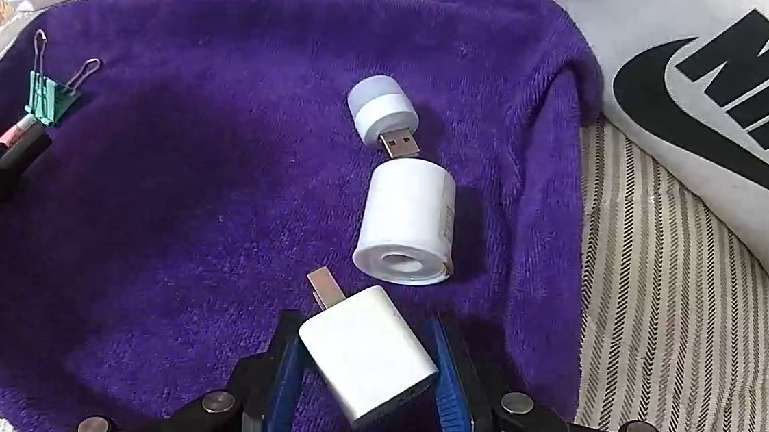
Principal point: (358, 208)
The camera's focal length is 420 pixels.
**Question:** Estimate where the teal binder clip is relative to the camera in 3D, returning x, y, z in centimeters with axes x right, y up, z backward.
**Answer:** (-18.0, 6.5, -18.2)

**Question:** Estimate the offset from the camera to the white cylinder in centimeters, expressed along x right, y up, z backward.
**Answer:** (1.1, -0.3, -11.9)

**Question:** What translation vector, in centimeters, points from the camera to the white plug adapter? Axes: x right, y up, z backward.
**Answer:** (0.0, -3.3, -9.9)

